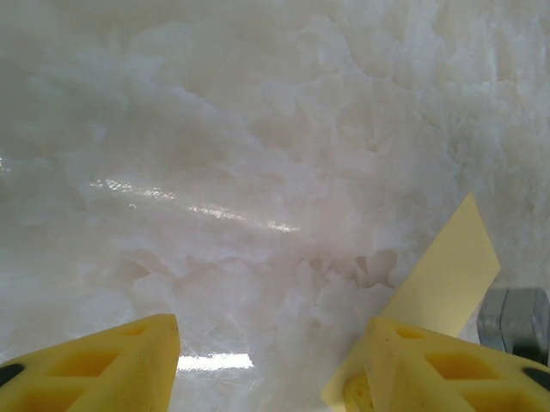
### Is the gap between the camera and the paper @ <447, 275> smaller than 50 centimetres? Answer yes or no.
Yes.

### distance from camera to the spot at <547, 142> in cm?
Approximately 32.6 centimetres.

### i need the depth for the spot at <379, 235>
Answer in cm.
Approximately 21.3 centimetres.

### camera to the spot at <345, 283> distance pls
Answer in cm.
Approximately 20.3 centimetres.

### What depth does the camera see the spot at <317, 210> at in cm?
Approximately 18.3 centimetres.

